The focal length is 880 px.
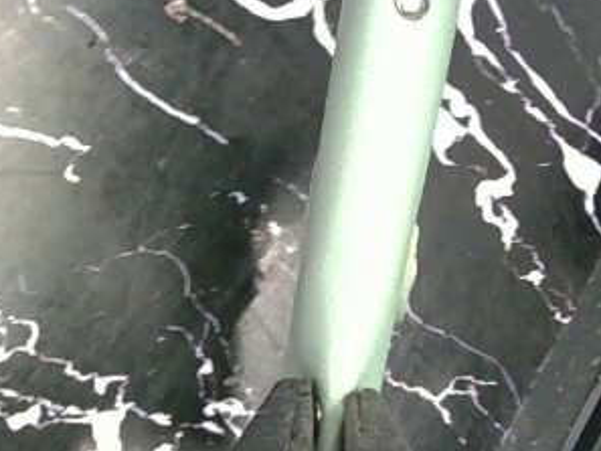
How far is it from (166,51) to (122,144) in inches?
1.17

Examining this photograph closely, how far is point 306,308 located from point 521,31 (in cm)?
19.6

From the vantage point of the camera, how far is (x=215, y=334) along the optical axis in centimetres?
24.0

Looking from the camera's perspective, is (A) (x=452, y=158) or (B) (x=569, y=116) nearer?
(A) (x=452, y=158)

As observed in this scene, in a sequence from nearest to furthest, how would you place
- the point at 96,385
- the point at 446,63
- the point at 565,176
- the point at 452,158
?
the point at 446,63
the point at 96,385
the point at 452,158
the point at 565,176

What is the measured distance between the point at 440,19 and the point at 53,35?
0.398 ft

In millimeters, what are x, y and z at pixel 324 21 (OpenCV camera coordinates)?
(8, -61, 271)

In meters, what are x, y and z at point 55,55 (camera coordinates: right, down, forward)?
(-0.062, -0.043, 0.232)

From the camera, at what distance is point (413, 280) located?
27.1 centimetres

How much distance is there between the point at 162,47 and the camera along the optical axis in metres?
0.246

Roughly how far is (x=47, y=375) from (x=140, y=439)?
29mm

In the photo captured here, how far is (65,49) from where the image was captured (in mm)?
234

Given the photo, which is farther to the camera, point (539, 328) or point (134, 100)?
point (539, 328)

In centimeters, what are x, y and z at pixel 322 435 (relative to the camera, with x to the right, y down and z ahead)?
(0.4, 3.4, 13.7)

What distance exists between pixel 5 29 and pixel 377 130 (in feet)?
0.408

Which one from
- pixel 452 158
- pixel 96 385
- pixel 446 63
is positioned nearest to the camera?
pixel 446 63

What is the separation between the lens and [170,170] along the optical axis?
241 mm

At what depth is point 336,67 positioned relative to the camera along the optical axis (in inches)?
5.96

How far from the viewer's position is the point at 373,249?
143mm

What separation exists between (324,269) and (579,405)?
0.628ft

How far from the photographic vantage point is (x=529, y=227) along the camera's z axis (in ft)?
0.970

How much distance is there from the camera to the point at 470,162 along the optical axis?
288 millimetres

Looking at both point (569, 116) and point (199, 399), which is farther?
point (569, 116)
